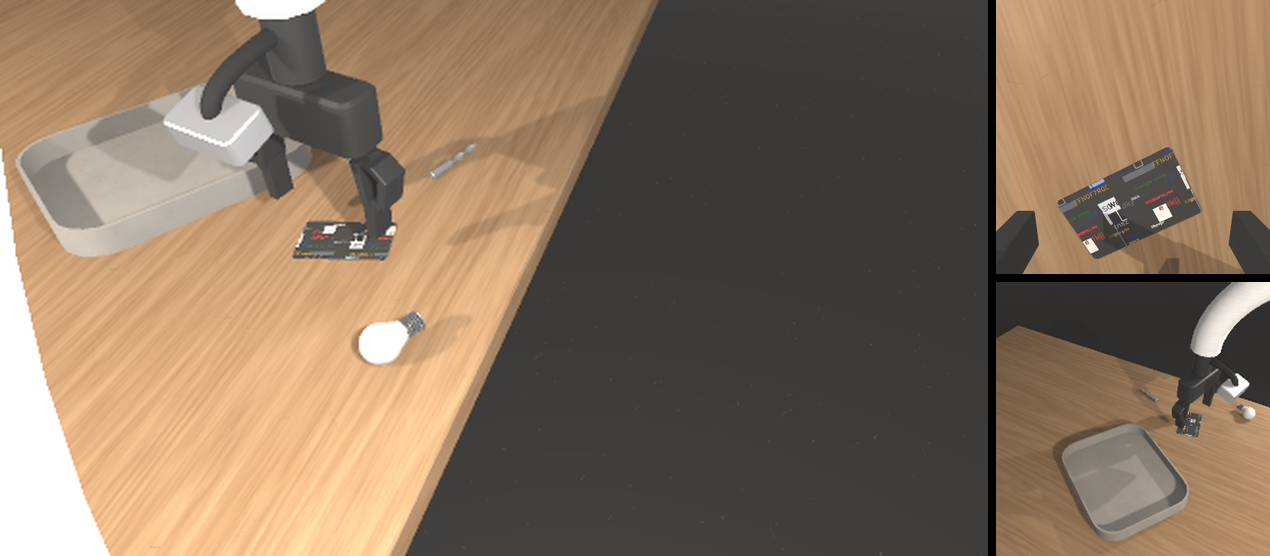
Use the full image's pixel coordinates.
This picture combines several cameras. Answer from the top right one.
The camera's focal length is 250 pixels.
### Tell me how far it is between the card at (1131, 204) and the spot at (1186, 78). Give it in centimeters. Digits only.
8.9

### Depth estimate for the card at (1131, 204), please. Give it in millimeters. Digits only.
166

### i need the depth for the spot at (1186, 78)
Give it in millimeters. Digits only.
147

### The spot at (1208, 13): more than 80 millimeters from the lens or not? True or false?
True.

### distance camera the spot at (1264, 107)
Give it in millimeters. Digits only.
152

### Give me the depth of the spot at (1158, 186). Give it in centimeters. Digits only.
16.3

